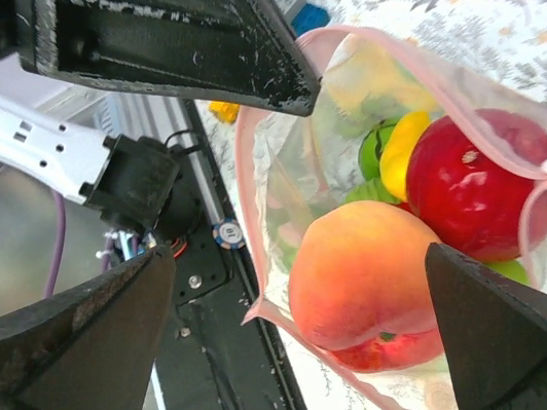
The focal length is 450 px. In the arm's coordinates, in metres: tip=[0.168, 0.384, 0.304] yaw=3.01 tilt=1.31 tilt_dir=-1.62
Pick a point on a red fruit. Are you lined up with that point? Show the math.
Red fruit: pixel (465, 193)
Where the gripper would land, going straight down: (400, 344)
Gap right in the picture ≈ 0.059 m
Gap up in the picture ≈ 0.033 m
Picture right, in the arm's axes = (cos(yaw), sin(yaw)) = (cos(3.01), sin(3.01)) = (-0.991, 0.131)
Picture up, in the arm's axes = (-sin(yaw), cos(yaw)) = (-0.131, -0.991)
Move = gap right · picture right + gap up · picture up = 0.059 · (-0.991, 0.131) + 0.033 · (-0.131, -0.991) = (-0.063, -0.025) m
Goal = tip + move = (0.168, 0.384) + (-0.063, -0.025) = (0.105, 0.359) m
Distance to move = √((-0.063)² + (-0.025)²) = 0.068 m
Lined up (within 0.02 m)? 0.068 ≥ 0.02, so no
